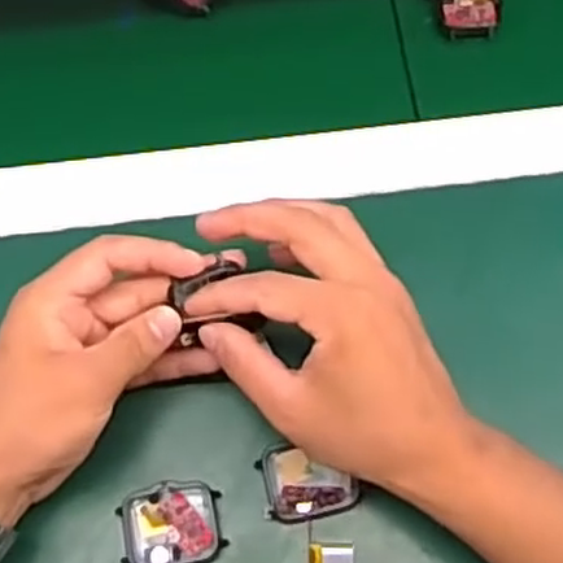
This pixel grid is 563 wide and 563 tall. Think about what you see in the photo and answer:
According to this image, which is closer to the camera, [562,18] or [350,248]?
[350,248]

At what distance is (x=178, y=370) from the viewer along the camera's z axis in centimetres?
43.5

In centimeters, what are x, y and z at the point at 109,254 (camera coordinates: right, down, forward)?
(-7.5, -1.2, 39.5)

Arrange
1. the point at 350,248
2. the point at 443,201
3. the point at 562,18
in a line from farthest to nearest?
1. the point at 562,18
2. the point at 443,201
3. the point at 350,248

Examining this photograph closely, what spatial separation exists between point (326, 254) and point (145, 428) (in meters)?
0.132

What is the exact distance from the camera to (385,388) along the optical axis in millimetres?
374

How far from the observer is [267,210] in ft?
1.327

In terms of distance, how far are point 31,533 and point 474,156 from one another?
29.7 cm

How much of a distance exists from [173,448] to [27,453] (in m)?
0.082

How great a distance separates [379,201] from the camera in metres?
0.491

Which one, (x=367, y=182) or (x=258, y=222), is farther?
(x=367, y=182)

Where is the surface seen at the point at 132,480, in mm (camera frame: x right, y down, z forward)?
(-71, 95, 438)

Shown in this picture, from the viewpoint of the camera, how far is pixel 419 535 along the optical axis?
0.433 meters

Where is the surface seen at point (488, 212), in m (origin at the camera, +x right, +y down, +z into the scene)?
(0.111, -0.037, 0.489)

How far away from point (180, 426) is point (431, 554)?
0.439 ft

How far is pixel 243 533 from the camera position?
432 millimetres

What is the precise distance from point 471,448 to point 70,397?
0.551ft

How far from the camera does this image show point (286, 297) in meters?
0.384

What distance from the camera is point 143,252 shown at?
398mm

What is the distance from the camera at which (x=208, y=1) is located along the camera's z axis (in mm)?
534

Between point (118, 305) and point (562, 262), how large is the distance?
0.232 metres

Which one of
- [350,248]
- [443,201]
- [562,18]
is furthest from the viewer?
[562,18]

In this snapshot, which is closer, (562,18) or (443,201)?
(443,201)
